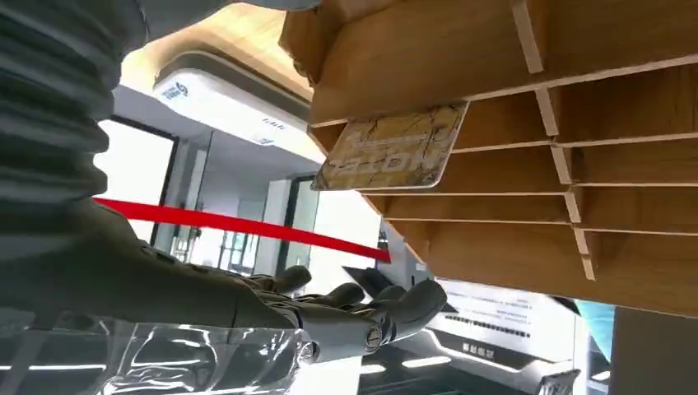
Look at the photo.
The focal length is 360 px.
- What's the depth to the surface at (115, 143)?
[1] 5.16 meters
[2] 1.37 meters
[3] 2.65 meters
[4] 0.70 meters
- [3] 2.65 meters
